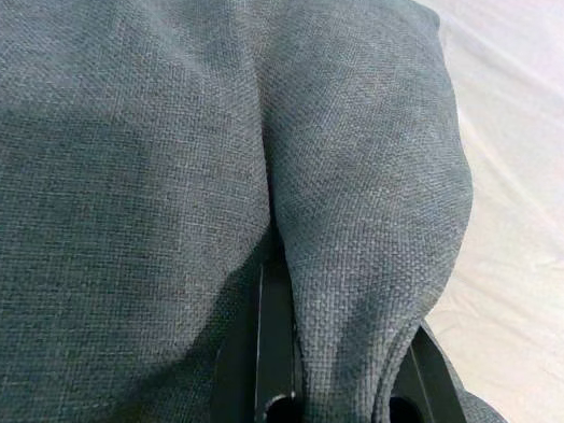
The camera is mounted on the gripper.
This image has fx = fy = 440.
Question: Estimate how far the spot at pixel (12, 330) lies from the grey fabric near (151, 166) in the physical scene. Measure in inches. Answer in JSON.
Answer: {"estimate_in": 1.6}

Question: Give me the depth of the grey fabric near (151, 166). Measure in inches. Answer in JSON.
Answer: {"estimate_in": 3.6}

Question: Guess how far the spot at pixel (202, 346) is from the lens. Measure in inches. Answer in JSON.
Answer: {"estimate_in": 3.3}

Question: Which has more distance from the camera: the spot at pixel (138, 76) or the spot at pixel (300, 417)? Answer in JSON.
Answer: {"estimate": "spot at pixel (138, 76)"}

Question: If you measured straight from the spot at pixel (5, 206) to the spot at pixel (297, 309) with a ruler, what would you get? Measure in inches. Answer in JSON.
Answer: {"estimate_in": 2.3}

